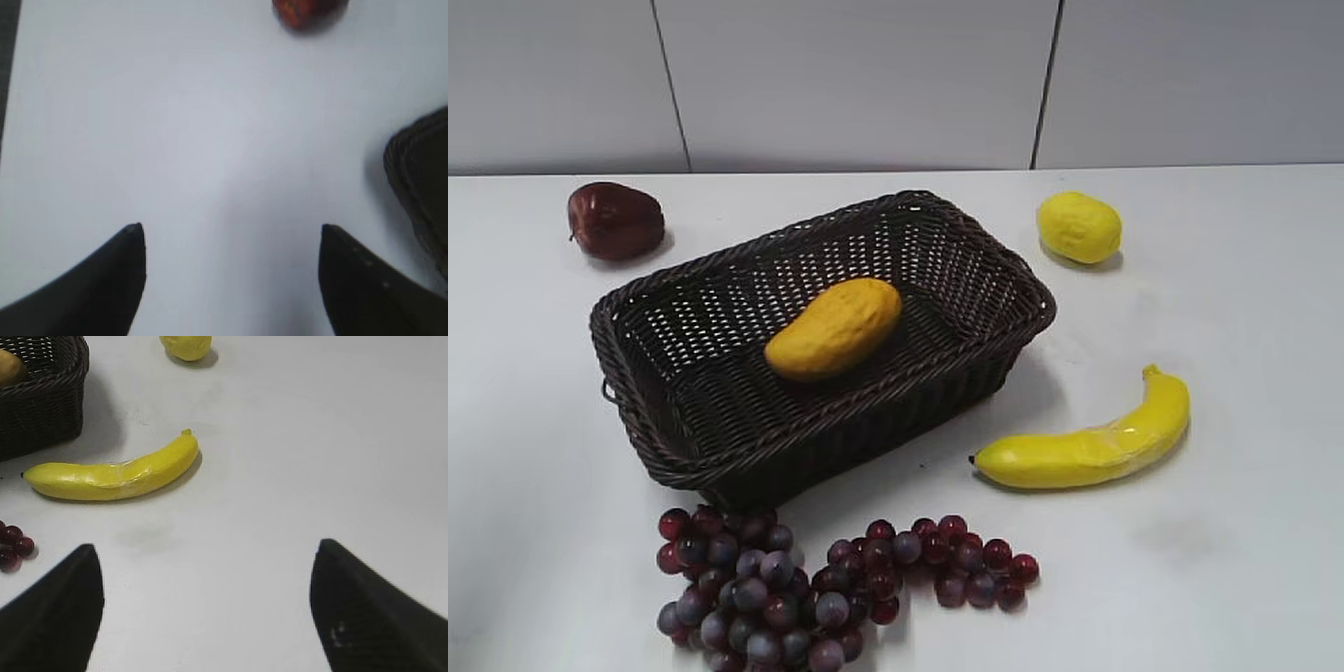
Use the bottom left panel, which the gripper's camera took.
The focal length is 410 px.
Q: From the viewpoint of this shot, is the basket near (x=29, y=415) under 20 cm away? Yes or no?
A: no
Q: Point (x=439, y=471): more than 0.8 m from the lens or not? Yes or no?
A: no
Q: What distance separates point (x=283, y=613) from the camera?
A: The camera is 36.1 cm from point (x=283, y=613).
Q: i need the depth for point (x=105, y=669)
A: 33.8 cm from the camera.
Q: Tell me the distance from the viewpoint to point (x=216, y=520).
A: I'd estimate 41.9 cm.
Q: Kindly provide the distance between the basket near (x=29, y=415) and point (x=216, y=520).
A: Looks like 22.3 cm.
